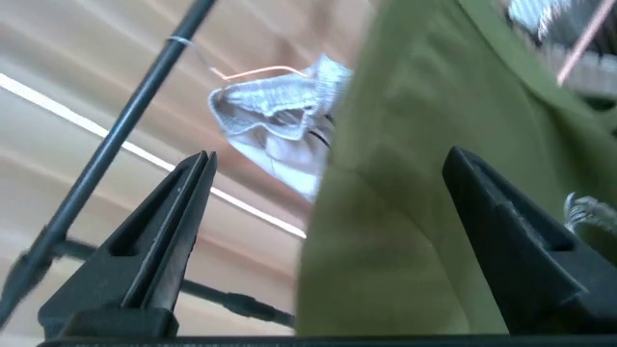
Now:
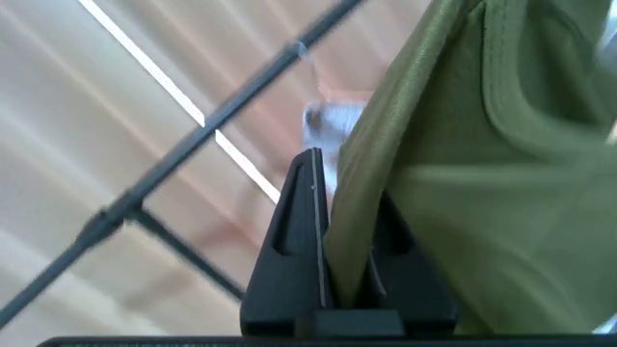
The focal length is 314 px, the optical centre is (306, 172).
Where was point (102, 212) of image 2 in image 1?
[24, 258]
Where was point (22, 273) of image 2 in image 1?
out of view
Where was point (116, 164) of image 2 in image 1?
[27, 207]
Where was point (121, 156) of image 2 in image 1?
[31, 197]
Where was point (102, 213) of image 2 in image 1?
[24, 258]
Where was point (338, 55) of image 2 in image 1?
[229, 33]
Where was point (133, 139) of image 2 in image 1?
[37, 175]
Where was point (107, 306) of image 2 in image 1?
out of view
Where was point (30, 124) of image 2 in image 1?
out of view
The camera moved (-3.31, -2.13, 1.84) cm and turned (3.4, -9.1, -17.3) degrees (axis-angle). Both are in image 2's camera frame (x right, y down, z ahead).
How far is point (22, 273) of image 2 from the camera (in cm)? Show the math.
Same point in image 1: out of view, so can't triangulate
Estimated depth ≈ 51.1 cm
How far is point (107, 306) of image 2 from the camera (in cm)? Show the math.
Same point in image 1: out of view, so can't triangulate
Estimated depth ≈ 58.5 cm
